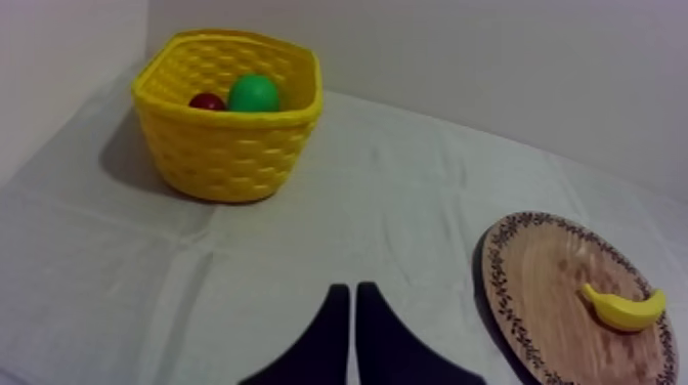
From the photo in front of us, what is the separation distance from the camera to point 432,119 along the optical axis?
62.6 centimetres

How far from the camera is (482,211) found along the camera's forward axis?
18.13 inches

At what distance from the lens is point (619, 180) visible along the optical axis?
0.629m

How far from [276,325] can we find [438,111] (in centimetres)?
46.0

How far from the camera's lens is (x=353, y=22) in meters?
0.561

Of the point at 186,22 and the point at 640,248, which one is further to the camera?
the point at 186,22

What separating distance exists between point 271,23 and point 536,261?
504 millimetres

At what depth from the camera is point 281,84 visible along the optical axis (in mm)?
474

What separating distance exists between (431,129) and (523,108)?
17.2 centimetres

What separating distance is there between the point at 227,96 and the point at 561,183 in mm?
504

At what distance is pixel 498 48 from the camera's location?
55.8 centimetres

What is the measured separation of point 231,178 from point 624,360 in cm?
43.1

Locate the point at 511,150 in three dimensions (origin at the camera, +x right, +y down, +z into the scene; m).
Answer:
(0.275, -0.076, 0.608)

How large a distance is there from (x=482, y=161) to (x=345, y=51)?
268mm

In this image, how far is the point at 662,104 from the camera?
1.828ft

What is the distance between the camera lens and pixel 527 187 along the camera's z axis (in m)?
0.527

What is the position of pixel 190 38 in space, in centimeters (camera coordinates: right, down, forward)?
(-18.6, -19.2, 42.9)

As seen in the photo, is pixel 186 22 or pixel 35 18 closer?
pixel 35 18

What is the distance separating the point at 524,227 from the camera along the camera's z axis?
441 mm

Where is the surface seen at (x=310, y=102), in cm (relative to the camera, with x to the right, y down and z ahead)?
(-3.2, -9.0, 37.4)

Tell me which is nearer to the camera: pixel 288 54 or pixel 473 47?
pixel 288 54

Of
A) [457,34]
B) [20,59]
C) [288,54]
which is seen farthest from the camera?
[457,34]

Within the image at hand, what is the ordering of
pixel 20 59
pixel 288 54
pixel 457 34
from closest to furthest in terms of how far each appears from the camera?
1. pixel 20 59
2. pixel 288 54
3. pixel 457 34
